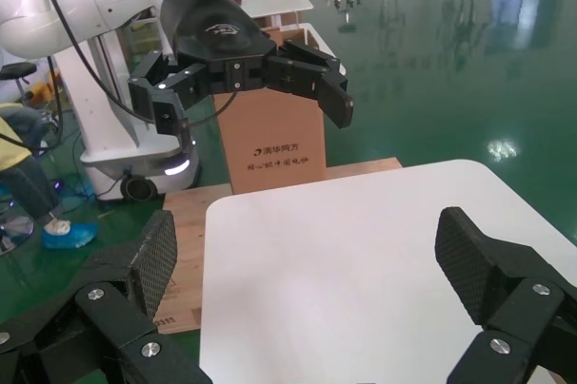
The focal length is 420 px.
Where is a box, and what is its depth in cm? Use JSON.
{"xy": [270, 122], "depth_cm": 159.4}
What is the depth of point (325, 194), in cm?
83.3
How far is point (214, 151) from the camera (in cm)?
281.0
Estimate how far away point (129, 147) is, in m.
2.263
